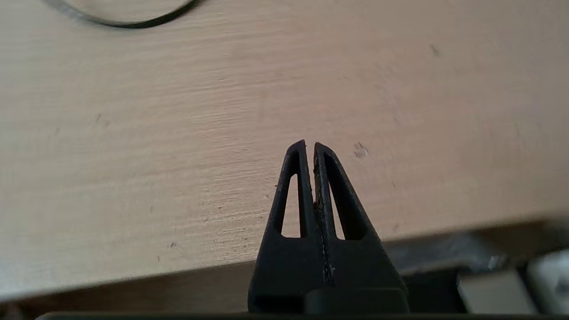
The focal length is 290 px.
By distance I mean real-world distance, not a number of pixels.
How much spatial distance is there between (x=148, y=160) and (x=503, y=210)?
0.270 metres

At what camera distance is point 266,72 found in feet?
0.777

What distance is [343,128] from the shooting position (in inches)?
8.86

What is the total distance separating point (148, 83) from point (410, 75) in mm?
216

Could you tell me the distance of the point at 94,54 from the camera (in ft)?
0.779

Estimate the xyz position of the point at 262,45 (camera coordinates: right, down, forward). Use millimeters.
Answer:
(-20, -104, 244)

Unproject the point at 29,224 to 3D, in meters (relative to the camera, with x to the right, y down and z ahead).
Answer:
(-0.179, 0.040, 0.201)

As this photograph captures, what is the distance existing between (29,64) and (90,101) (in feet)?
0.213

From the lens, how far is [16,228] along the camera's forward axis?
20.0 cm

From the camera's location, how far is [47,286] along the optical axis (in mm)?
185

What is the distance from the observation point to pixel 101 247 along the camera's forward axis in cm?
19.6

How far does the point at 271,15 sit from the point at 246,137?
0.119 meters

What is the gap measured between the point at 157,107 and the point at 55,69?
0.304 feet

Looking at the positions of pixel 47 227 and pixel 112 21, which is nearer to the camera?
pixel 47 227

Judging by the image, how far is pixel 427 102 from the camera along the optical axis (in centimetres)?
23.6

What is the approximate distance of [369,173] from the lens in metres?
0.218

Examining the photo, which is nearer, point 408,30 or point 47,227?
point 47,227

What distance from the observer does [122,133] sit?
22.4 centimetres

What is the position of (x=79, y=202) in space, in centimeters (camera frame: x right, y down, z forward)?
(-14.9, 2.6, 20.9)
